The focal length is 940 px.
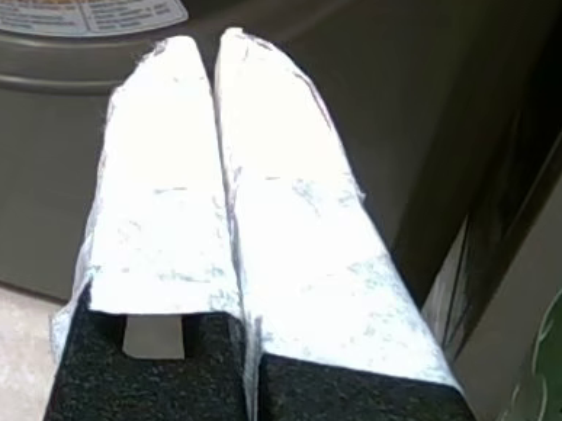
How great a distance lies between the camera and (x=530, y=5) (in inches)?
19.31

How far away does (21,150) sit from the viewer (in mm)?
655

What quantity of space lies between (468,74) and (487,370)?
0.291 meters

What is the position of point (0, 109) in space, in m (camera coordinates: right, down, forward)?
(-0.192, -0.069, 0.623)

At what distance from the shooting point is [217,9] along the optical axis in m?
0.546

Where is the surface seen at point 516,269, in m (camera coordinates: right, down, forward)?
(0.148, 0.035, 0.649)

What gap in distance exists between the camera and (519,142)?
2.009 ft

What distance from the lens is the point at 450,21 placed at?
1.611ft

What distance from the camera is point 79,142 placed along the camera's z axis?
0.633m

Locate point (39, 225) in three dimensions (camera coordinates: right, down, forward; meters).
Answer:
(-0.190, 0.011, 0.728)

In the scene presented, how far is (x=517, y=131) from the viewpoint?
0.600 metres

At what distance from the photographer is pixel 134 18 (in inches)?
22.24

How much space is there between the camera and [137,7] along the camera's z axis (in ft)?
1.843
